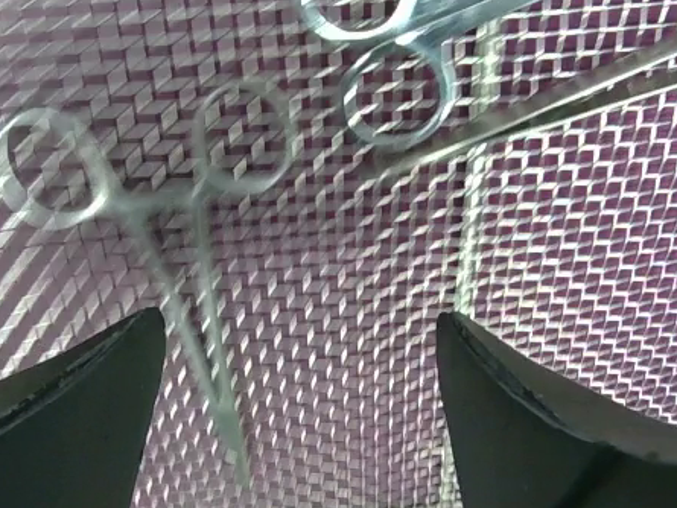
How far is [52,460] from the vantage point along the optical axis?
8.4cm

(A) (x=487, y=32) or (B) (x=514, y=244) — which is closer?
(A) (x=487, y=32)

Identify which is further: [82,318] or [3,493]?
[82,318]

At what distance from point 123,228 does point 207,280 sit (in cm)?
2.7

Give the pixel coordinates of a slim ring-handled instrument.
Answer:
(120, 200)

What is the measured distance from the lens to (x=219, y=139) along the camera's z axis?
0.15 metres

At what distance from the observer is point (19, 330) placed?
171mm

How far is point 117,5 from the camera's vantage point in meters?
0.13

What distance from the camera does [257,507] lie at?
0.724ft

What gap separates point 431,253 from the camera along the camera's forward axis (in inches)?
6.89

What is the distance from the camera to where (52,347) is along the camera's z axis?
0.17 meters

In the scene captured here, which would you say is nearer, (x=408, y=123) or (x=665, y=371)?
(x=408, y=123)

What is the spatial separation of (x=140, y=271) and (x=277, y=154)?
0.169ft

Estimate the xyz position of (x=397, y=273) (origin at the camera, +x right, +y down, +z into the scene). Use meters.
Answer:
(0.017, 0.006, 0.177)

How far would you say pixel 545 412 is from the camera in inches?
3.32

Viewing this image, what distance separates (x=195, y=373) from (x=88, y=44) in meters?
0.10

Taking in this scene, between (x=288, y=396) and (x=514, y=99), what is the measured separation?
0.11 m

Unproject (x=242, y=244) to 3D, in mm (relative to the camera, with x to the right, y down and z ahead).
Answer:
(-27, -3, 166)
